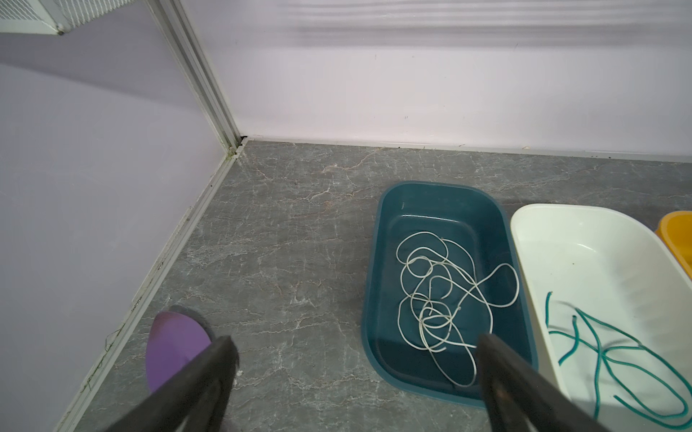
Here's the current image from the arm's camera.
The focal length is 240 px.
[INFO] the teal plastic tub at (x=452, y=210) lateral position vs fingertips: 6.3 inches right.
[INFO] the white plastic tub at (x=592, y=257) lateral position vs fingertips: 13.4 inches right.
[INFO] the white plastic tub at (x=592, y=257) distance along gripper axis: 8.3 inches.
